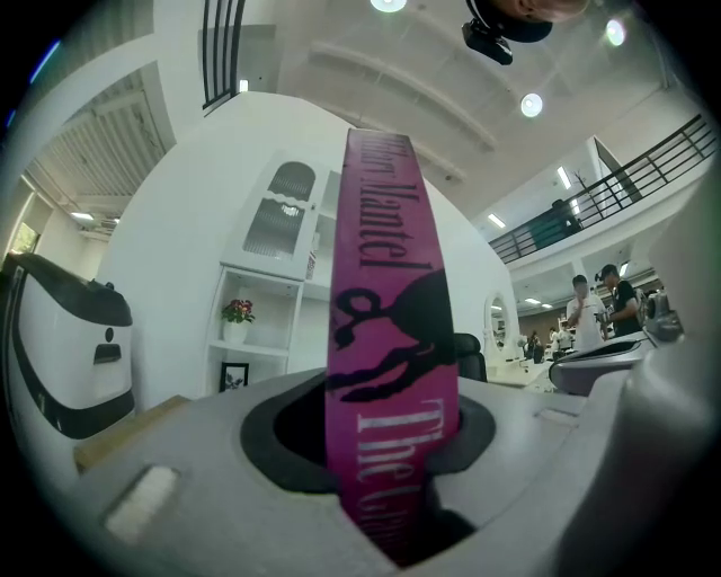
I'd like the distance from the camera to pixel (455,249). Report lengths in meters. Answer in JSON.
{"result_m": 1.503}
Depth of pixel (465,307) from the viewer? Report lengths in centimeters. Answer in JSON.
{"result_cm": 132.2}
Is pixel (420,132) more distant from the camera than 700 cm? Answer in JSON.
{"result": false}
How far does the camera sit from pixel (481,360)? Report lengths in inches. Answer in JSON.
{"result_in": 42.6}
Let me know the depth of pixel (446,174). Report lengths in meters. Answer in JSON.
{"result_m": 4.482}
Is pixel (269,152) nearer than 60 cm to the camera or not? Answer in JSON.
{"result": false}
